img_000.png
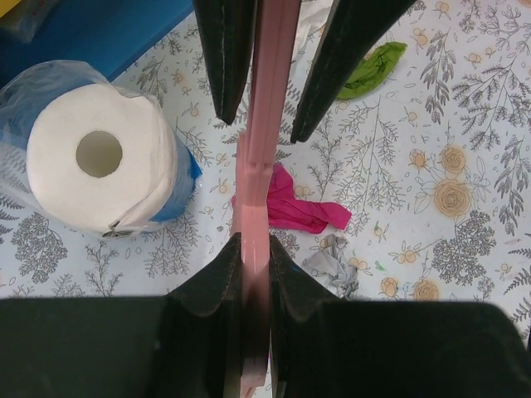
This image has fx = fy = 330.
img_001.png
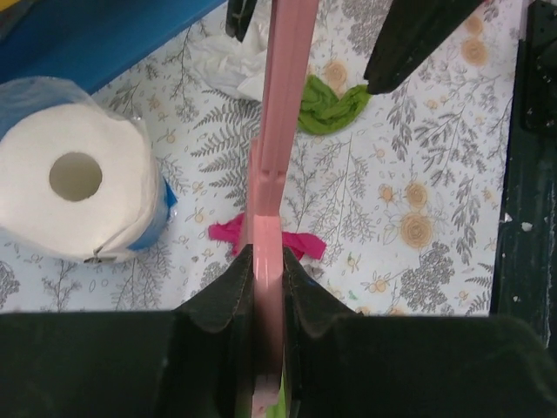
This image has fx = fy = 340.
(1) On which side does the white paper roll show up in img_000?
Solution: left
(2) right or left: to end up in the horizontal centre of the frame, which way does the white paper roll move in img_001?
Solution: right
